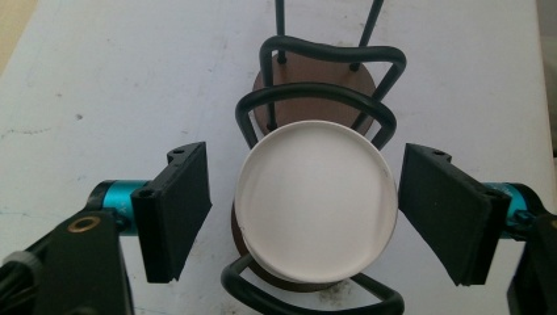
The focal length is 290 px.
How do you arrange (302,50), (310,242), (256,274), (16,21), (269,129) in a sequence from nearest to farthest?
1. (310,242)
2. (302,50)
3. (256,274)
4. (269,129)
5. (16,21)

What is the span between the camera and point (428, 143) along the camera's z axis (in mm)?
241

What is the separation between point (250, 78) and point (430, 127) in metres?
0.165

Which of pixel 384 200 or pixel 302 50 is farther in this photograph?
pixel 302 50

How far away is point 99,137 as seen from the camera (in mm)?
252

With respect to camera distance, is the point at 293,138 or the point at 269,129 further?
the point at 269,129

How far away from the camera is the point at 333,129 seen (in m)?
0.101

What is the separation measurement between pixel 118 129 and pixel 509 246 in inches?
13.18

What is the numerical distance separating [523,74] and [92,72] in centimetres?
40.1

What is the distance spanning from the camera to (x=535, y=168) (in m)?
0.233

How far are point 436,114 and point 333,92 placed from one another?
0.178 m

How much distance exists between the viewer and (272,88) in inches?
4.53

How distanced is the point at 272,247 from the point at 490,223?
60mm

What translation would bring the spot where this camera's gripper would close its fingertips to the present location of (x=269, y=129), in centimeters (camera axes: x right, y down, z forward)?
(-1.7, -3.0, 11.8)

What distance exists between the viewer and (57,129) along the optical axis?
10.05 inches

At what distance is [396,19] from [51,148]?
0.342 meters

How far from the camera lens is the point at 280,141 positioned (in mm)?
101

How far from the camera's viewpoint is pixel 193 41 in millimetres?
276

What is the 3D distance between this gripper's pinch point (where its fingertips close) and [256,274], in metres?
0.125

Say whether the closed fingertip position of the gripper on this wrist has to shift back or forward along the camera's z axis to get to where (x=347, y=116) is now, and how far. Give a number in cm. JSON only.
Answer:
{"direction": "forward", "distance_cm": 12.5}

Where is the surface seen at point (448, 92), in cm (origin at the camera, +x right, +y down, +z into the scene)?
(15.2, -5.8, 25.4)

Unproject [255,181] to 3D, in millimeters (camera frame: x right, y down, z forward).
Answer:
(-8, 8, 99)

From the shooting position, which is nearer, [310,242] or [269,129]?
[310,242]

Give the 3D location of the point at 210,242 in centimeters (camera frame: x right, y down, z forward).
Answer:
(-5.4, 6.7, 22.5)

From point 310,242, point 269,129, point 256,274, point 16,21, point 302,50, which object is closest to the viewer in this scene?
point 310,242

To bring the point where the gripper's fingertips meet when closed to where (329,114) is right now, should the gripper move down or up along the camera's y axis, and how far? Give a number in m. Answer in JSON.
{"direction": "up", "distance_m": 0.043}

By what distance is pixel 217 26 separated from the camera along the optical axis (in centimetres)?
28.0
